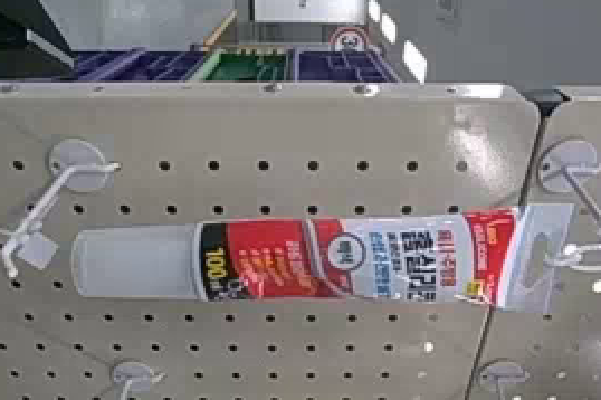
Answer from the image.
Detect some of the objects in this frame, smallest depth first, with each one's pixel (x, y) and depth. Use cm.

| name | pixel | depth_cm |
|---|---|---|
| red and white tube | [494, 258] | 20.2 |
| white pegboard hook | [77, 166] | 27.6 |

